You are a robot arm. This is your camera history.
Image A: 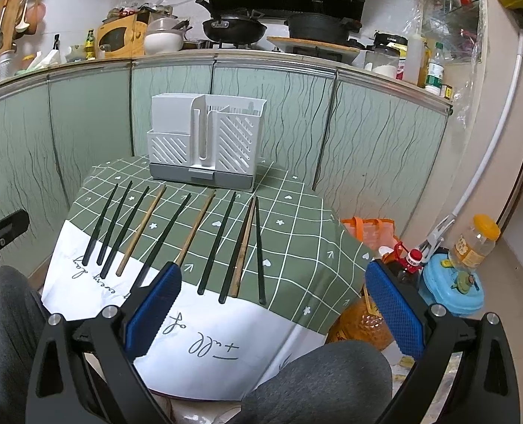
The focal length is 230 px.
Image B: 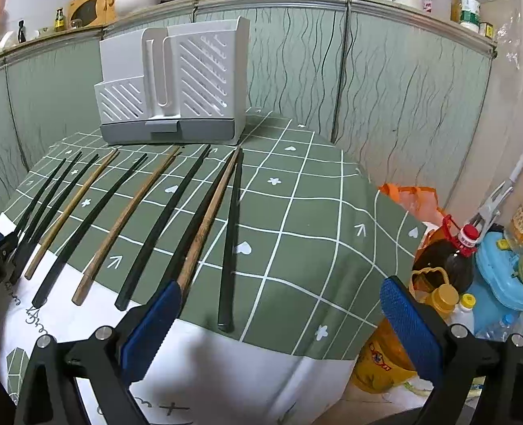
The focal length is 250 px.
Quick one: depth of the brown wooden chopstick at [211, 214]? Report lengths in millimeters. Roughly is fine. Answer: Close to 217 millimeters.
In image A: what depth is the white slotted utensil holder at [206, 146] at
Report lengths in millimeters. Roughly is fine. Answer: I'd say 442 millimeters.
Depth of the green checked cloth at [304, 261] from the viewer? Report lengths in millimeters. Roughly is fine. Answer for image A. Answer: Its depth is about 330 millimeters.
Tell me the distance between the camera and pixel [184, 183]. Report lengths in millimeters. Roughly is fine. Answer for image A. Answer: Depth: 477 millimeters.
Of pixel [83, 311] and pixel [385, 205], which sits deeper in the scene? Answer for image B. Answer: Pixel [385, 205], by depth.
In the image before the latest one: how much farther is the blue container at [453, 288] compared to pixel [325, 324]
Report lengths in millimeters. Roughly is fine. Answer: By about 152 millimeters.
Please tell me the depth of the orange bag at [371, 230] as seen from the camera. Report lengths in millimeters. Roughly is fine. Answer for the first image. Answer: Close to 748 millimeters.
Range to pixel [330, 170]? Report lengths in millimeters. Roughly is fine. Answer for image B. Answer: It's roughly 287 millimeters from the lens.
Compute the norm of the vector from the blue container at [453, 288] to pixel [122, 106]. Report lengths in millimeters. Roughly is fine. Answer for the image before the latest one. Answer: Around 1509 millimeters, point to point.
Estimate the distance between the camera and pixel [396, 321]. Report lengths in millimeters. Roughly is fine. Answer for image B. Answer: Its depth is about 87 millimeters.
